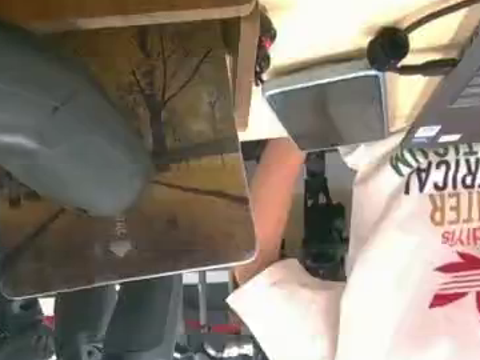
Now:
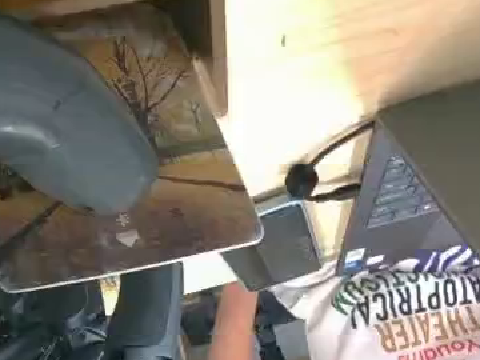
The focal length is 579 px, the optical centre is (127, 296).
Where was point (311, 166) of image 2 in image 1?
[405, 31]
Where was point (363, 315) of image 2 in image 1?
[419, 181]
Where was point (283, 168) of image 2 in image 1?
[370, 29]
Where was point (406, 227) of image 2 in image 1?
out of view
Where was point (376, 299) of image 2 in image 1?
[440, 166]
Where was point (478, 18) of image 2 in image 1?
out of view
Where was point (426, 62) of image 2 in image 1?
out of view
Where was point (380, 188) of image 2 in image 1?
out of view
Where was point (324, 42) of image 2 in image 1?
out of view
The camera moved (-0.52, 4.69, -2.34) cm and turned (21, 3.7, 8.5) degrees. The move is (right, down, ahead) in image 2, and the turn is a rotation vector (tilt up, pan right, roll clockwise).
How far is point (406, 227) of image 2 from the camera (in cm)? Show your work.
In image 1: out of view, so can't triangulate
Estimated depth ≈ 45.7 cm
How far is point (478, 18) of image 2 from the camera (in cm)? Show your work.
In image 1: out of view, so can't triangulate
Estimated depth ≈ 31.9 cm
